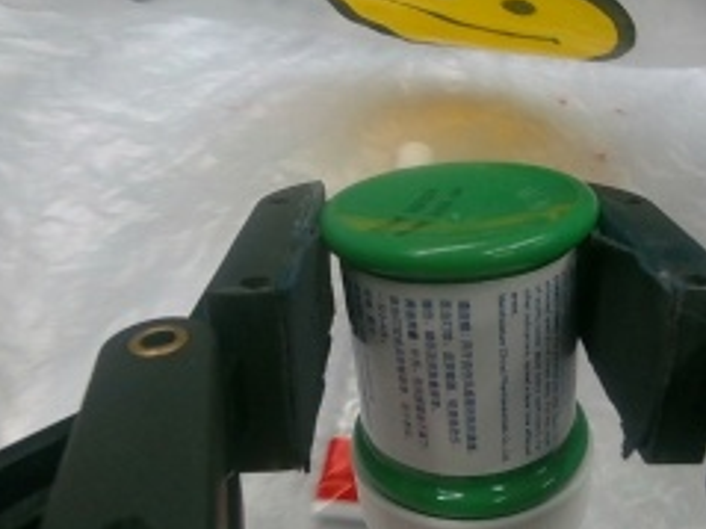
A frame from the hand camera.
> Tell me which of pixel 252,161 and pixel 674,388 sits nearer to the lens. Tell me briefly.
Pixel 674,388 is in front.
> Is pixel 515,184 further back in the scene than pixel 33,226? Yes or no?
no
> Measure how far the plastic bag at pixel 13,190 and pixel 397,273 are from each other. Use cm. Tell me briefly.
roughly 20.0 cm
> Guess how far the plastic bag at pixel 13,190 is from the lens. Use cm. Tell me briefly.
I'd estimate 23.0 cm.
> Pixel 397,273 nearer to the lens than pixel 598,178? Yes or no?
yes
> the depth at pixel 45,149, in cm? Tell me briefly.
Around 24.5 cm.
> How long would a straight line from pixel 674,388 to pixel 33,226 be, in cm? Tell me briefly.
About 21.1 cm.
